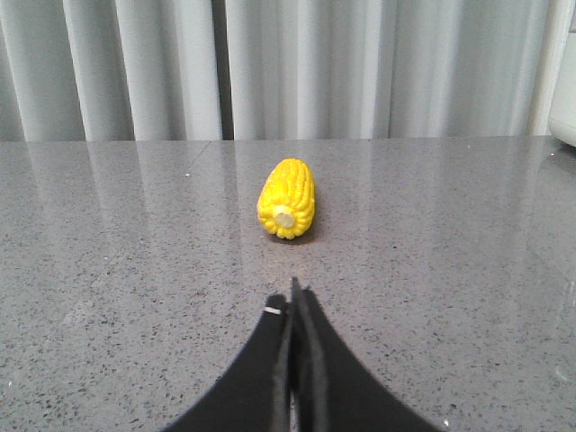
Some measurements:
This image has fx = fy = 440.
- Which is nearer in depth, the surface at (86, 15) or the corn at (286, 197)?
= corn at (286, 197)
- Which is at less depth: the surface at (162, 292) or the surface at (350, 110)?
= surface at (162, 292)
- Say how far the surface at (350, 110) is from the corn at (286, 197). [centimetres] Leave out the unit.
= 41.4
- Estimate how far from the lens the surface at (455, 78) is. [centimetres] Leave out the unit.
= 72.8
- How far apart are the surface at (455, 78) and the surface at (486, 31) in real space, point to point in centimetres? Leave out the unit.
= 8.2
